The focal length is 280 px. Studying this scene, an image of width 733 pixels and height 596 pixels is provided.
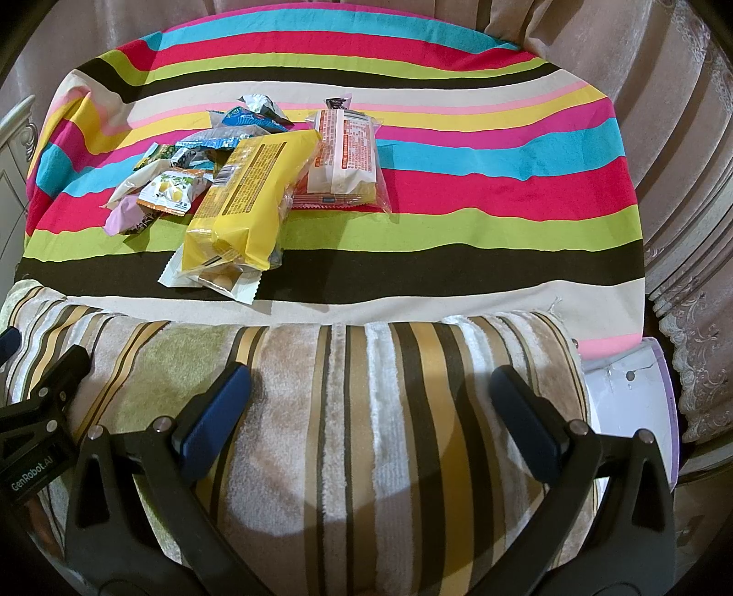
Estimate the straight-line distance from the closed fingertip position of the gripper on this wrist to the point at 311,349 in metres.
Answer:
0.031

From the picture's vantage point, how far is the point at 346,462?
0.083 m

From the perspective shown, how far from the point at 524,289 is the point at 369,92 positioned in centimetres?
37.8

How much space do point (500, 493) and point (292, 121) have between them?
1.328ft

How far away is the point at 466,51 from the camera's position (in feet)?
1.325

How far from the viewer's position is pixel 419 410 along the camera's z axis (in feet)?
0.317

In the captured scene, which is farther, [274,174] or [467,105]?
[467,105]

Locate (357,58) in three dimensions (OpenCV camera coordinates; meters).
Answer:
(-0.024, -0.406, 0.385)

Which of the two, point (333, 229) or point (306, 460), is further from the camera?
point (333, 229)

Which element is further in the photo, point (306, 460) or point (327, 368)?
point (327, 368)

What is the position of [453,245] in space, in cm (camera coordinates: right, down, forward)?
(6.8, -3.4, 22.5)

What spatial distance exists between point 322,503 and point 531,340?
0.391 feet

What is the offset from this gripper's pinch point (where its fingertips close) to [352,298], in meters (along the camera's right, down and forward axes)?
(-0.013, -0.029, 0.059)

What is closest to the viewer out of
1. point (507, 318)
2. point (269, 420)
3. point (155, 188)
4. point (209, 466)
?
point (209, 466)

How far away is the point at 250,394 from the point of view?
0.101m

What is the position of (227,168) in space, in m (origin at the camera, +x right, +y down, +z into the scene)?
(-0.098, -0.081, 0.163)

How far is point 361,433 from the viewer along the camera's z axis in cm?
9.0

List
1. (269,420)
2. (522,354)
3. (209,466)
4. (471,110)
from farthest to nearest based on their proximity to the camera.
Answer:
(471,110), (522,354), (269,420), (209,466)

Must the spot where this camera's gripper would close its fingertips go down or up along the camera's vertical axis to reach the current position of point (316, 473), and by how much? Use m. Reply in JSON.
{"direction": "down", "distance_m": 0.027}

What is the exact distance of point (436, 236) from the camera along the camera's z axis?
0.228m

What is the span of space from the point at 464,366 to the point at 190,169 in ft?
0.945

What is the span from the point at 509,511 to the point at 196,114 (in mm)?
509

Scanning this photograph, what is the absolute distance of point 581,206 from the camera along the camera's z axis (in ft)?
0.877

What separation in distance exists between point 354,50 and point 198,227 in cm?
46.8

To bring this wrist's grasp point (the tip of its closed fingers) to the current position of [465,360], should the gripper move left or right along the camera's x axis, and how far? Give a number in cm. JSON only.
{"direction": "right", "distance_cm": 3.9}

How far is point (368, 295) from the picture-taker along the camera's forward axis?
0.626 feet

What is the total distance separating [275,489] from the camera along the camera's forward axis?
0.074 meters
